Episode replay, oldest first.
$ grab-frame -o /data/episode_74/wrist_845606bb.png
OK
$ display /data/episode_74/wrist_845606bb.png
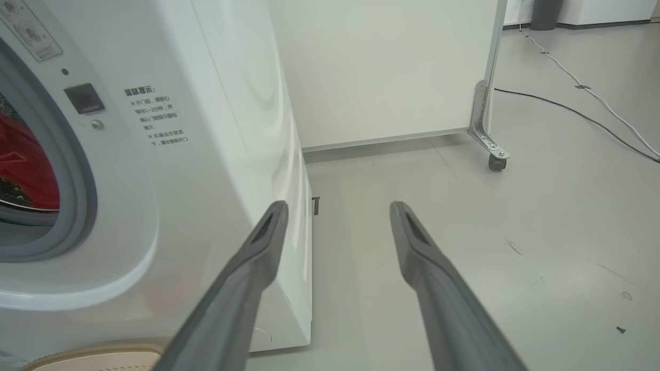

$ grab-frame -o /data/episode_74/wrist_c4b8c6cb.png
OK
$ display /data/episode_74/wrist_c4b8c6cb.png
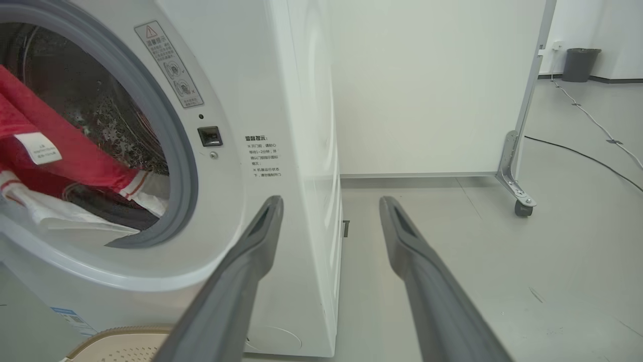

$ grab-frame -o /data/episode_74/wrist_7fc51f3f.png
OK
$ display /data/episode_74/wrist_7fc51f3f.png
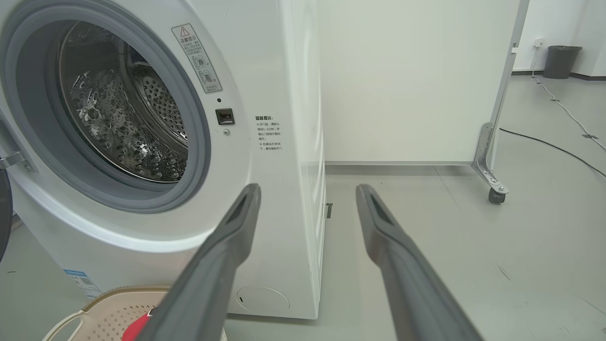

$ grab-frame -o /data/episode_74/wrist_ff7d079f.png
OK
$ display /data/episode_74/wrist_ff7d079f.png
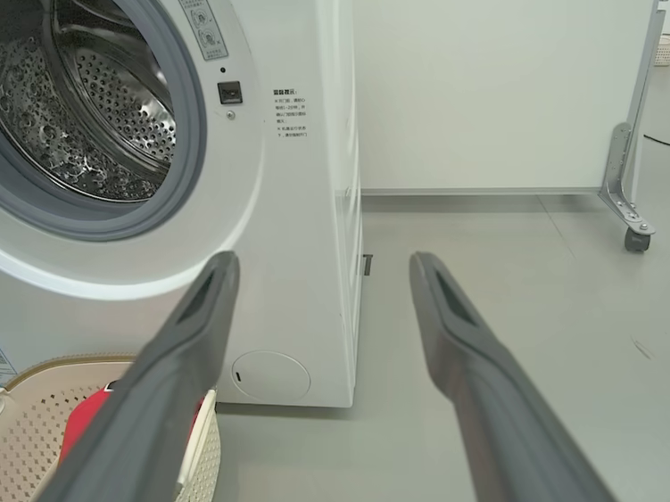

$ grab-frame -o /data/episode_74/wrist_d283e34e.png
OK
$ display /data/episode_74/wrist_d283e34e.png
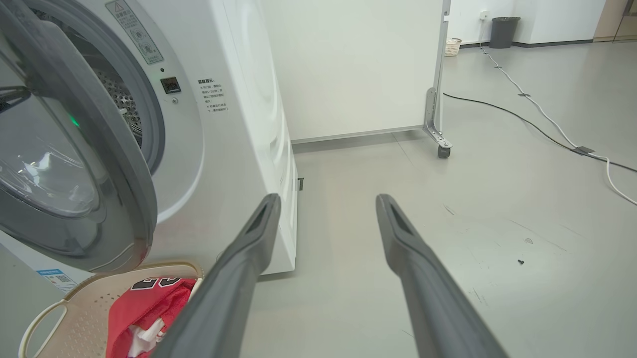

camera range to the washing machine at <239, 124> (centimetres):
34.8
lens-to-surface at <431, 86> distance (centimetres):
92.4
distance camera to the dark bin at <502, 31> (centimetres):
241.6
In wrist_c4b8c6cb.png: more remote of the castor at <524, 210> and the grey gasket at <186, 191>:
castor
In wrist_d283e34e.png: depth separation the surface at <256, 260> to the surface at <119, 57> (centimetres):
22.4
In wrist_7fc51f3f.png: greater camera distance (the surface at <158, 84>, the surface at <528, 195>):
surface at <528, 195>
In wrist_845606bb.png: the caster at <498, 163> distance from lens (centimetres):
75.9
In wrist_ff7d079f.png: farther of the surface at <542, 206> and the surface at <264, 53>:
surface at <542, 206>
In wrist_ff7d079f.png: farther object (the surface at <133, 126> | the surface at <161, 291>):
surface at <133, 126>
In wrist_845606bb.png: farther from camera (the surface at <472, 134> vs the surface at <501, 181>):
surface at <472, 134>
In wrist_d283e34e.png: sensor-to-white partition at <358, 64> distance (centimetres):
86.5
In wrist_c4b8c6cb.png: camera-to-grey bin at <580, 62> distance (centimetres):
211.0
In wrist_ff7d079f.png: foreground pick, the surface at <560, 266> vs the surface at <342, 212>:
surface at <342, 212>
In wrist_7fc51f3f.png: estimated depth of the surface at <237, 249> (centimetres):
7.6
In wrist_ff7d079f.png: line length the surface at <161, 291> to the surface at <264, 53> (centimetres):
30.3
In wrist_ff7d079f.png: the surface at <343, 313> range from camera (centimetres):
51.3
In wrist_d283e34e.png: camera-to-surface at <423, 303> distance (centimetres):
6.2
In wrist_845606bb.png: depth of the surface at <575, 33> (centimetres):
202.6
